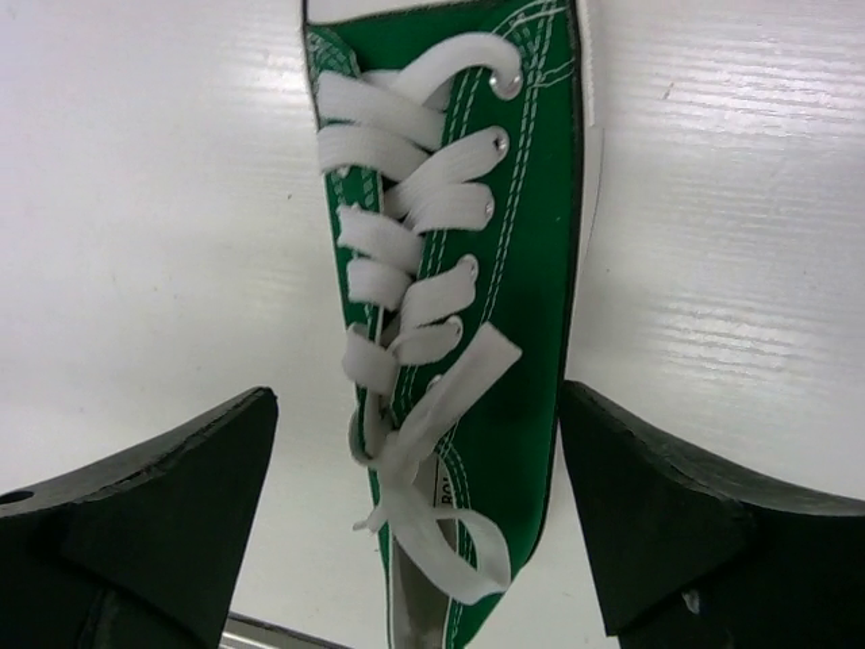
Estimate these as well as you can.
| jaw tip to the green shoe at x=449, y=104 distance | 3.2 inches. |
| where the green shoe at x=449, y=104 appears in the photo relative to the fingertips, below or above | Above. |
